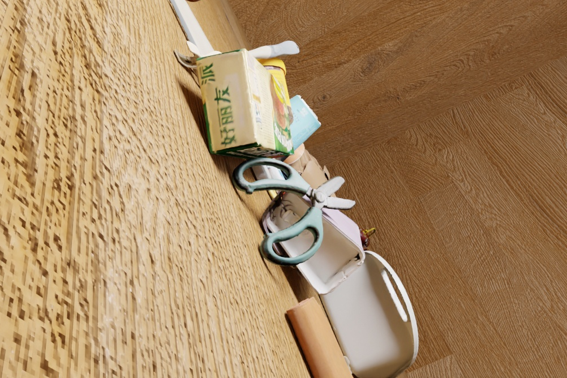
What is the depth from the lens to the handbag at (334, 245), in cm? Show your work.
Edges: (282, 194), (350, 275)
Real size parallel to the image plane ~ 15.6 cm
Apparent size = sqrt((350 - 282)**2 + (275 - 194)**2) = 106 px
Focal length ~ 520 px
Depth = focal length * real size / apparent size = 520 * 15.6 / 106 = 76.5 cm
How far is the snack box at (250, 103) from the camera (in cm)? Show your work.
Edges: (243, 49), (243, 158)
Real size parallel to the image plane ~ 14.6 cm
Apparent size = 158 - 49 = 109 px
Depth = focal length * real size / apparent size = 520 * 14.6 / 109 = 69.7 cm
